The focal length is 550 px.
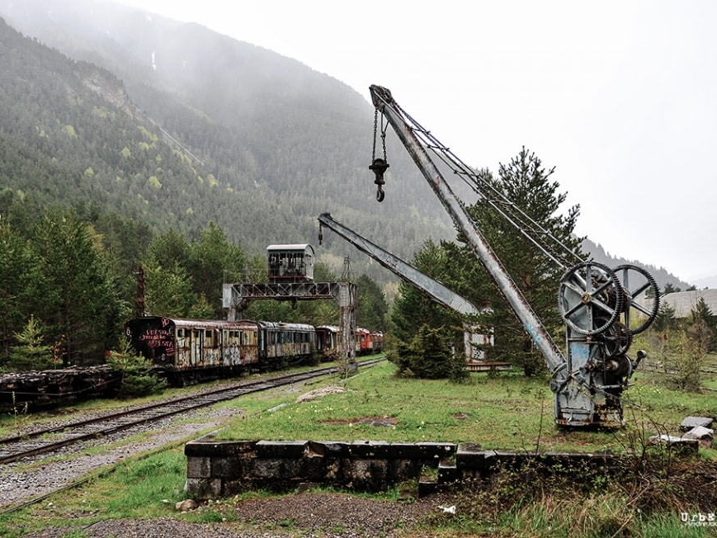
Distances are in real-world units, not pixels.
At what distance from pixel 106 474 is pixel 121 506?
2.15 metres

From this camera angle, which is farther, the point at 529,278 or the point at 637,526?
the point at 529,278

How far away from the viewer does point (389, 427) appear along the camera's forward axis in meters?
9.50

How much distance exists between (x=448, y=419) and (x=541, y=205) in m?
13.9

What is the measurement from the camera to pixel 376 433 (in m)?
8.91

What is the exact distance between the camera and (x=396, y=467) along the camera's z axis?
284 inches

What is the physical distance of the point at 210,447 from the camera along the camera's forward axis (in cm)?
743

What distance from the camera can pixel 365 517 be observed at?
21.0 ft

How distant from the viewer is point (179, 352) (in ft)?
79.6

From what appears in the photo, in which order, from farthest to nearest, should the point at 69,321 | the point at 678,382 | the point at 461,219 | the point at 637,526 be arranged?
the point at 69,321 > the point at 678,382 > the point at 461,219 > the point at 637,526

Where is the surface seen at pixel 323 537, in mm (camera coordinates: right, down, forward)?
(-379, 2934, 5994)

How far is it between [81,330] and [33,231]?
15245mm

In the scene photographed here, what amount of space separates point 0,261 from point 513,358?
2312 cm

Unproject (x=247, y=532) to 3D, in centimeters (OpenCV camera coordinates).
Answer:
(-124, 296, 615)

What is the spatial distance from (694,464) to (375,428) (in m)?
4.63

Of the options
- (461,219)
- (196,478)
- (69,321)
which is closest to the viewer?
(196,478)

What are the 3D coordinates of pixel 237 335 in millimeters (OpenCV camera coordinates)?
(-6834, 3743, 30823)

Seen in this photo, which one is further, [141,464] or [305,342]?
[305,342]

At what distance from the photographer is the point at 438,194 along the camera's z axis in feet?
42.0

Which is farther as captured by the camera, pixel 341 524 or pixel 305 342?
pixel 305 342

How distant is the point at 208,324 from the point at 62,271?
7959mm

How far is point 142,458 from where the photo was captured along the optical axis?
33.4ft

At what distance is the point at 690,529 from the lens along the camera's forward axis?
5365mm
